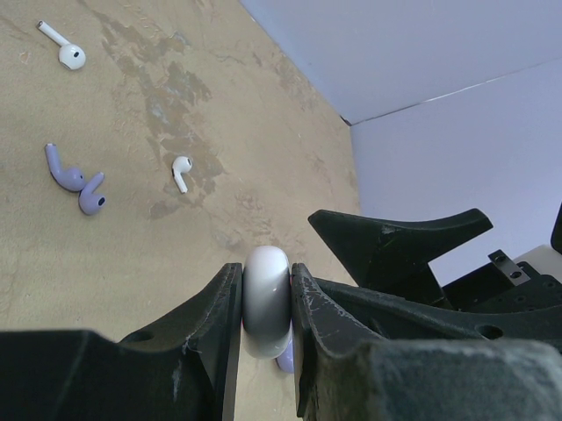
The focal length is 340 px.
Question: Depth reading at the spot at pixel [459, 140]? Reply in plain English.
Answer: Along the camera's viewing axis, the spot at pixel [459, 140] is 75.3 cm out.

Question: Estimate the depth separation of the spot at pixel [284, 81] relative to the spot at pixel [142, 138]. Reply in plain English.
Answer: From the camera, the spot at pixel [284, 81] is more distant than the spot at pixel [142, 138] by 27.5 cm.

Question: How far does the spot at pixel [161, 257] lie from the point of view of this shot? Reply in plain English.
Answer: In camera coordinates, the spot at pixel [161, 257] has a depth of 27.8 cm.

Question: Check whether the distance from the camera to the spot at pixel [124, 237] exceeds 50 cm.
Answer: no

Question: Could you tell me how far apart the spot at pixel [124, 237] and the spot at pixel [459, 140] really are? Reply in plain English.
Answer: Measured point to point, the spot at pixel [124, 237] and the spot at pixel [459, 140] are 73.4 cm apart.

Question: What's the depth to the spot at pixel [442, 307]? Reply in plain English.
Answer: The estimated depth of the spot at pixel [442, 307] from the camera is 21.0 cm.

